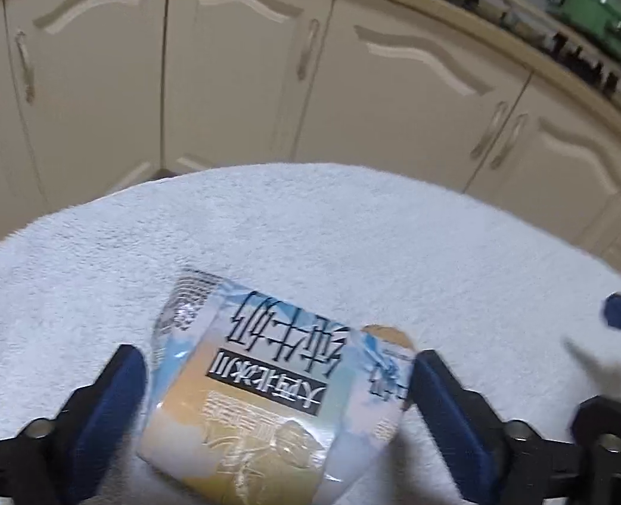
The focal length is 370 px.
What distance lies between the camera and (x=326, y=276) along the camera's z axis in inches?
6.86

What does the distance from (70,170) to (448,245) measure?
2.617 ft

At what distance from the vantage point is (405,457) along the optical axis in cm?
12.5

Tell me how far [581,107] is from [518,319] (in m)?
0.61

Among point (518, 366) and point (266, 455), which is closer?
point (266, 455)

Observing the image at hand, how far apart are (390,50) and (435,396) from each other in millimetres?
692

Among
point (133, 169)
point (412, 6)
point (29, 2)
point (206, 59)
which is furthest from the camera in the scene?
point (133, 169)

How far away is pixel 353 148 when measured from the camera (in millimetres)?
810

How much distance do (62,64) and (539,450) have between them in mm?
797

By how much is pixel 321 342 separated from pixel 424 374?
3.2cm

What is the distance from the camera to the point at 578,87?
20.34 inches

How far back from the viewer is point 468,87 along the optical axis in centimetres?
62.3

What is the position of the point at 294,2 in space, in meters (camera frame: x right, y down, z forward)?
(-0.020, -0.487, 0.630)

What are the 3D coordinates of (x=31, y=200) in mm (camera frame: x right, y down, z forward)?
(-571, -109, 629)

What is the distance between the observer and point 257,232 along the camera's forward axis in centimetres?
18.2

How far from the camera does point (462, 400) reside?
8.8cm

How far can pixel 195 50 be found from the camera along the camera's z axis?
0.78 metres

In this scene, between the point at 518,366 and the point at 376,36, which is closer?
the point at 518,366

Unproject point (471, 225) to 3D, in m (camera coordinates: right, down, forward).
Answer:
(0.104, -0.017, 0.231)

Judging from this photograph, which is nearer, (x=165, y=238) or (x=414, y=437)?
(x=414, y=437)

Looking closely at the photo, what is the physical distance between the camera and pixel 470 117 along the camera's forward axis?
2.166ft

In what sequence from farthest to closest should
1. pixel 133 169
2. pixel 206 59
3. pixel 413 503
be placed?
pixel 133 169, pixel 206 59, pixel 413 503

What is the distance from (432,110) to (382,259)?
601mm
